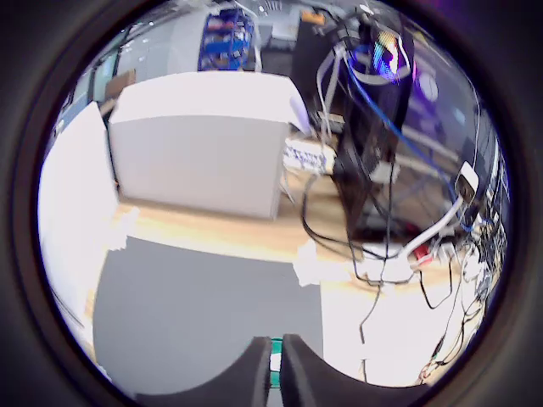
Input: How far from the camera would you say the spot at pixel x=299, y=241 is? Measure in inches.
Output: Close to 16.4 in.
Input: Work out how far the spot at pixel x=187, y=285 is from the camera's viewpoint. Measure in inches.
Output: The camera is 12.7 in from the spot at pixel x=187, y=285.
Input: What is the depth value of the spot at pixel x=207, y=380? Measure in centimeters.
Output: About 21.1 cm.
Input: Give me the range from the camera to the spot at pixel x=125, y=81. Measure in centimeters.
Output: Roughly 155.8 cm from the viewpoint.
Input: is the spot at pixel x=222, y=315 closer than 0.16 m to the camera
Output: no
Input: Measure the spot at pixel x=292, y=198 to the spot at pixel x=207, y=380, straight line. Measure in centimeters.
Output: About 39.7 cm apart.
